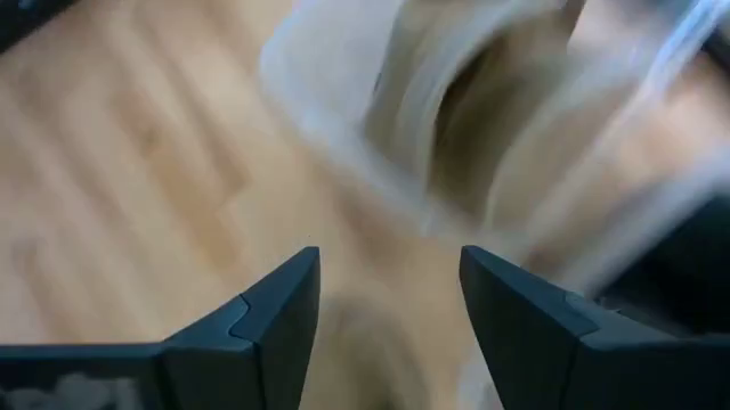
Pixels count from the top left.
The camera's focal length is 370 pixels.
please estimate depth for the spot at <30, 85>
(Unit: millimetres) 383 mm.
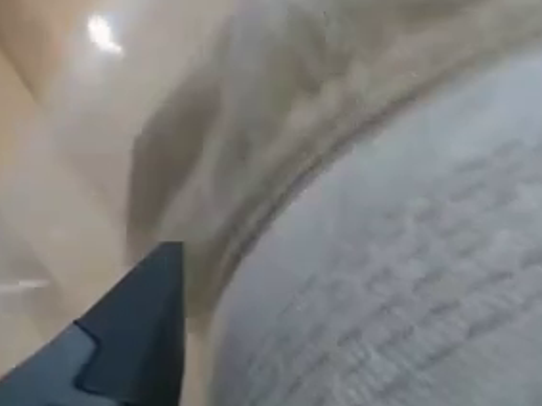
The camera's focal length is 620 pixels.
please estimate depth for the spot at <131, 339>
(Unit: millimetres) 69 mm.
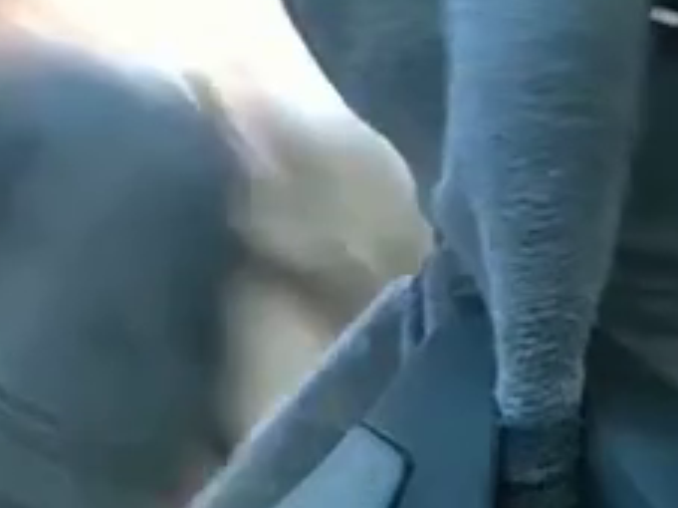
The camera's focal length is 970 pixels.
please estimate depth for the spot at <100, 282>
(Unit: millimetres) 337 mm.
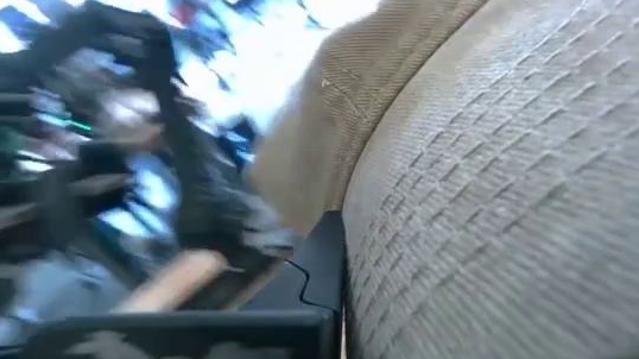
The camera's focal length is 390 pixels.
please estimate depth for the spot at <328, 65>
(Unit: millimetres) 114 mm.
